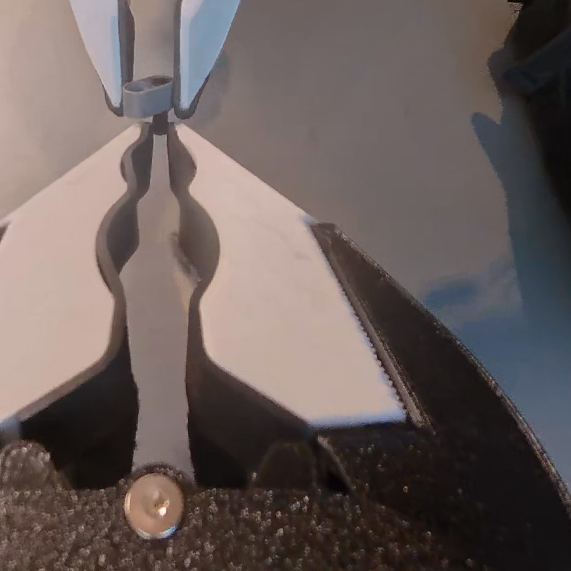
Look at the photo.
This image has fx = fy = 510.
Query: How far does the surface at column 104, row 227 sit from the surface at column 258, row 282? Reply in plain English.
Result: The distance separating the surface at column 258, row 282 and the surface at column 104, row 227 is roughly 3.0 cm.
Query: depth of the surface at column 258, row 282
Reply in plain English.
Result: The surface at column 258, row 282 is at a depth of 8.7 cm.
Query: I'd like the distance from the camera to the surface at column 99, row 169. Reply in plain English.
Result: From the viewpoint of this photo, the surface at column 99, row 169 is 10.3 cm away.
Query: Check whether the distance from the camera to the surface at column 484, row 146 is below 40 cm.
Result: yes
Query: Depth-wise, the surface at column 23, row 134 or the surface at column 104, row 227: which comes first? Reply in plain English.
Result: Looking at the surface at column 23, row 134 and the surface at column 104, row 227, the camera sits closer to the surface at column 104, row 227.
